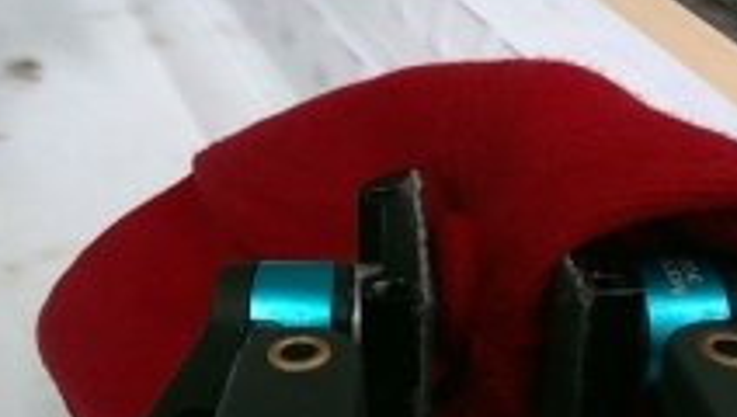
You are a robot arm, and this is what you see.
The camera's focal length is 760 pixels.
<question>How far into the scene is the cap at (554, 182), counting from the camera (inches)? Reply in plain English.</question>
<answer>Along the camera's viewing axis, the cap at (554, 182) is 3.3 inches out.</answer>
